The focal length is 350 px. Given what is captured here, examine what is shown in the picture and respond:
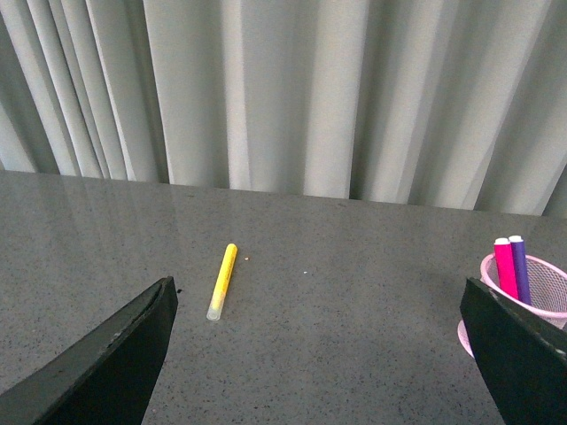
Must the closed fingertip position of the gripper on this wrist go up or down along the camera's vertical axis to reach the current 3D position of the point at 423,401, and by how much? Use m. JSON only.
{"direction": "down", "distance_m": 0.154}

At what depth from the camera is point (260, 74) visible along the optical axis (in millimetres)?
574

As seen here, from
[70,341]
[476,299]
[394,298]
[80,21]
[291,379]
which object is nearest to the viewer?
[476,299]

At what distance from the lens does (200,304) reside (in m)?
0.431

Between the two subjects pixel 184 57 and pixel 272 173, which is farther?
pixel 272 173

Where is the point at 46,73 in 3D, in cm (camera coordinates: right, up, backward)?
(-40.5, 24.7, -59.9)

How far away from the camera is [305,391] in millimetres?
338

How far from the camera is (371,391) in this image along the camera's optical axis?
341mm

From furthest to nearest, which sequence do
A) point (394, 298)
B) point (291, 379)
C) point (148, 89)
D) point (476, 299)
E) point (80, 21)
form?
point (148, 89) > point (80, 21) > point (394, 298) > point (291, 379) > point (476, 299)

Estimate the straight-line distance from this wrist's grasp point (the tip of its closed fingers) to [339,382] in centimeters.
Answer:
28.8

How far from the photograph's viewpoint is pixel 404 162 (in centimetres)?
61.8

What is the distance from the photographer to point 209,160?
2.304 feet

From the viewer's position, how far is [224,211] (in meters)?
0.623

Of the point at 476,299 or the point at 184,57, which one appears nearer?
the point at 476,299

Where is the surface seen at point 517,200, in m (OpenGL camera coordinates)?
(0.435, 0.032, -0.650)

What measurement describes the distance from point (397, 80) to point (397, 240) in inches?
10.00

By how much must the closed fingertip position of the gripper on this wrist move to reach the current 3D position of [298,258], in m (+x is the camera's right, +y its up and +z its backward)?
(0.013, -0.038, -0.413)

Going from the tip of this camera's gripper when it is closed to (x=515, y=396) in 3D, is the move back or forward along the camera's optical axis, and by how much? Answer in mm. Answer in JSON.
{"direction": "back", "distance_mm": 22}

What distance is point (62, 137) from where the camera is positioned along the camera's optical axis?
67.0 cm

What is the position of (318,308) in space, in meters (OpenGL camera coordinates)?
(0.043, -0.111, -0.431)

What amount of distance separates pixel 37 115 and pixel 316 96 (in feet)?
1.770

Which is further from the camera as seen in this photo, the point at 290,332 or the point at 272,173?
the point at 272,173

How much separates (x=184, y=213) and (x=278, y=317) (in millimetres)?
281

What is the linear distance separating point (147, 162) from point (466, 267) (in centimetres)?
60.2

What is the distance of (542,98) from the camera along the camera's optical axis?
1.852 ft

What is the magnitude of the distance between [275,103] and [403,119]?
216mm

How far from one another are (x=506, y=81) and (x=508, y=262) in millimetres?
322
